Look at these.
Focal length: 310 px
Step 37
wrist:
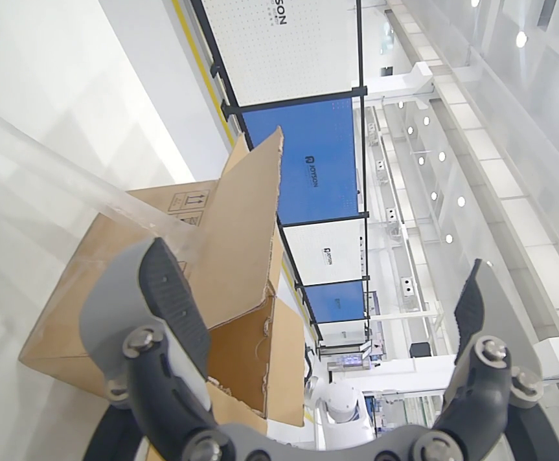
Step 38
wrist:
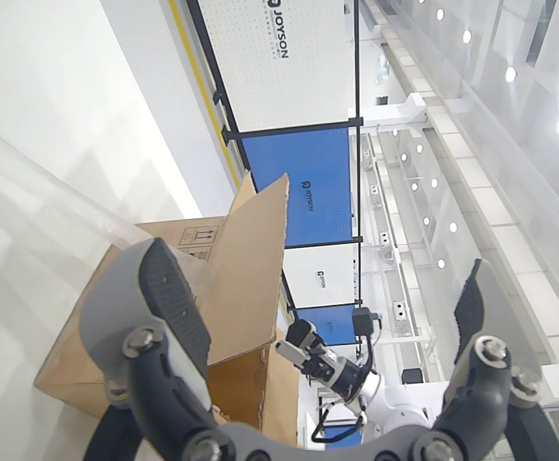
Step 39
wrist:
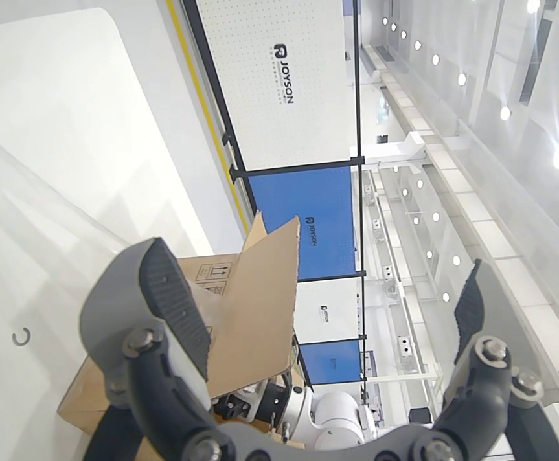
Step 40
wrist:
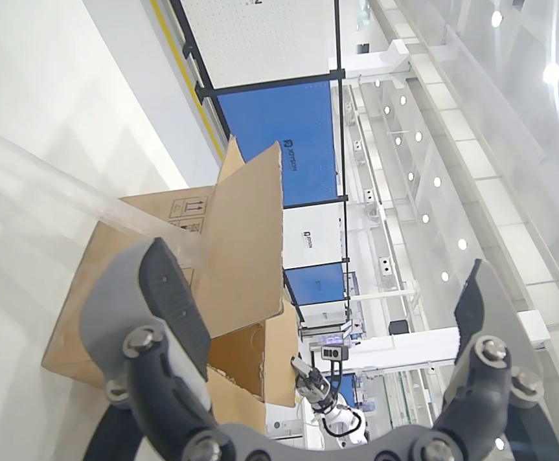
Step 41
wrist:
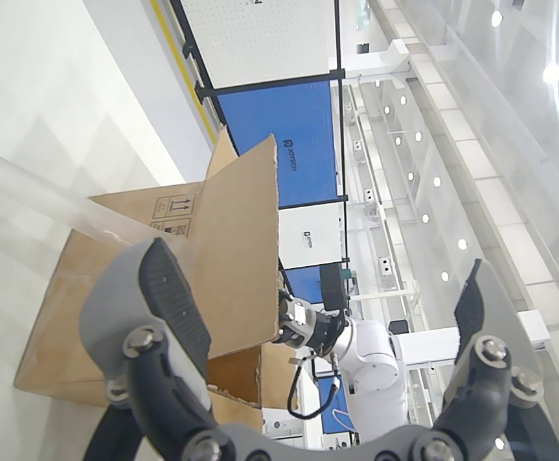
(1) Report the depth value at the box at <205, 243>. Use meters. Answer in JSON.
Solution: {"answer_m": 0.36}
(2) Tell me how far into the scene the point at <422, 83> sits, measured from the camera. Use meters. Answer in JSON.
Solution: {"answer_m": 5.89}
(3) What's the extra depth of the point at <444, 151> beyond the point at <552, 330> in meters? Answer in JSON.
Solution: {"answer_m": 2.14}
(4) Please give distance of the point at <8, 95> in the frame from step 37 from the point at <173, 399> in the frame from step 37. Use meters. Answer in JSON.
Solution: {"answer_m": 0.41}
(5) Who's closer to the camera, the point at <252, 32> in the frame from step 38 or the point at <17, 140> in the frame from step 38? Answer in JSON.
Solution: {"answer": "point at <17, 140> in the frame from step 38"}
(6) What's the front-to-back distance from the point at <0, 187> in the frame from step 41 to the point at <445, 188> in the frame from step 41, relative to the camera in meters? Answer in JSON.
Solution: {"answer_m": 5.50}
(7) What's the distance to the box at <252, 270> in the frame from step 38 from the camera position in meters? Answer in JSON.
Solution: {"answer_m": 0.32}
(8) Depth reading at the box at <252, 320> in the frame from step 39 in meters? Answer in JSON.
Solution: {"answer_m": 0.34}
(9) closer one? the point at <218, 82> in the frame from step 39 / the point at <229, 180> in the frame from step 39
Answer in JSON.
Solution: {"answer": "point at <218, 82> in the frame from step 39"}
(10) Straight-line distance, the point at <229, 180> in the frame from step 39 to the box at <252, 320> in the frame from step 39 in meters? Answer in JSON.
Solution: {"answer_m": 2.59}
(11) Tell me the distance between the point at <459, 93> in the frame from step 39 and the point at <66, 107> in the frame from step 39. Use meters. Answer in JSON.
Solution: {"answer_m": 7.33}
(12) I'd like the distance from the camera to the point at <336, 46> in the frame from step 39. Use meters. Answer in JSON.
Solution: {"answer_m": 2.21}
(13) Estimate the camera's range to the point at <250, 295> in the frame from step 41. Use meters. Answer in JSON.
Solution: {"answer_m": 0.29}
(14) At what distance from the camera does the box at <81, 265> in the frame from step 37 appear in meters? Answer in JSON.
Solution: {"answer_m": 0.37}
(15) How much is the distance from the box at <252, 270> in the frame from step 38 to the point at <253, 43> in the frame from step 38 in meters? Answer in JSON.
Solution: {"answer_m": 2.42}
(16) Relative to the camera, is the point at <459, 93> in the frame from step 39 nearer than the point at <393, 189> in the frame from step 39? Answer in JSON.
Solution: {"answer": true}
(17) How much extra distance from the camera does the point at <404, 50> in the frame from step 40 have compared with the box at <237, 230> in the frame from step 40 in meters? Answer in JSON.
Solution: {"answer_m": 5.60}
